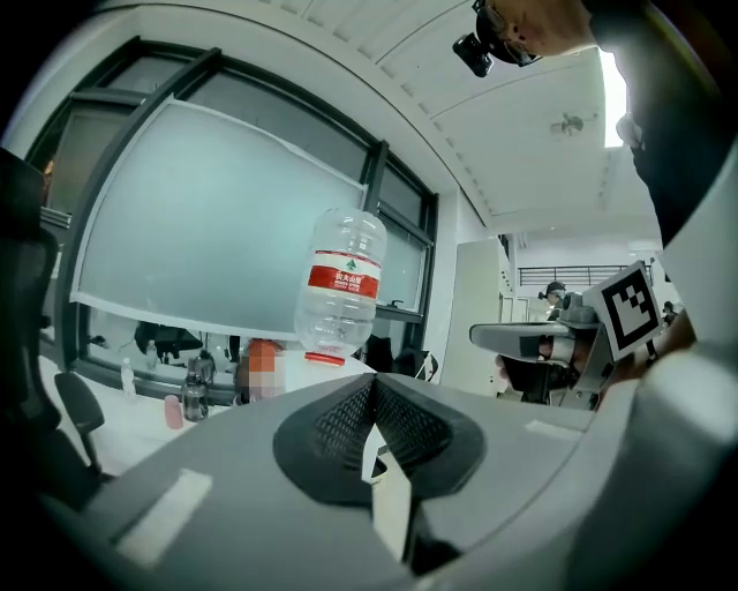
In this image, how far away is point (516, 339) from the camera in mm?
131

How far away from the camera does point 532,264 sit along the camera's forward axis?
524.1 centimetres

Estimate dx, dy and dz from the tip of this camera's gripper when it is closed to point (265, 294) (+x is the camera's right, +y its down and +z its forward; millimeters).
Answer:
(-579, -35, 756)

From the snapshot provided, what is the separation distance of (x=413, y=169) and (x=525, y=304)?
1744 millimetres

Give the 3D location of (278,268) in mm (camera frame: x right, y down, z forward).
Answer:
(-517, -130, 906)

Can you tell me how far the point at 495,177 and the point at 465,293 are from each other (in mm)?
1634

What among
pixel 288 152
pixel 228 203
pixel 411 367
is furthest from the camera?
pixel 411 367

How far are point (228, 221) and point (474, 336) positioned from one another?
1082 mm

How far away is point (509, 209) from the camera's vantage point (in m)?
2.12

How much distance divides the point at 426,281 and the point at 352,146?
144.9cm

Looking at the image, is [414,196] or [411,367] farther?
[414,196]

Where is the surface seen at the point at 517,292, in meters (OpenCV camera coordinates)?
(5.558, 0.042, 5.475)

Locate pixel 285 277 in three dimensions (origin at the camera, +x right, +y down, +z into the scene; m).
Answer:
(-0.486, -0.080, 0.933)

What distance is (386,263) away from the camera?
4.705 feet

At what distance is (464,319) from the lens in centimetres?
143.2

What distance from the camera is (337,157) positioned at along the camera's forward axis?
46.39 inches

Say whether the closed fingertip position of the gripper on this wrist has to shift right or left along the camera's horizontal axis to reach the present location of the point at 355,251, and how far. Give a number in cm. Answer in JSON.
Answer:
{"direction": "left", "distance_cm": 4.7}

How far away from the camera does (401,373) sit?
49.36 inches

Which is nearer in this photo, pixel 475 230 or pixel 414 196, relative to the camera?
pixel 414 196

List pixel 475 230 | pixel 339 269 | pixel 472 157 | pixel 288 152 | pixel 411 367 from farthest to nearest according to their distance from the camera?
pixel 475 230, pixel 472 157, pixel 411 367, pixel 288 152, pixel 339 269

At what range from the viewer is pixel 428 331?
1621 mm

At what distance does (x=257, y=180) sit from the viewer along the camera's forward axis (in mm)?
780

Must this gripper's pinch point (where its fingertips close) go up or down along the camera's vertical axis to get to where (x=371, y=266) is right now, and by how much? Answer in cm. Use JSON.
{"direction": "up", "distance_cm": 12.2}

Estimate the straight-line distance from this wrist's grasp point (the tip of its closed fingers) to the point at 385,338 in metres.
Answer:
1.57

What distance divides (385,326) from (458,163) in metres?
1.97

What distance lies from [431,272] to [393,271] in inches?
19.23

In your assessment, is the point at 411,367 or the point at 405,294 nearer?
the point at 411,367
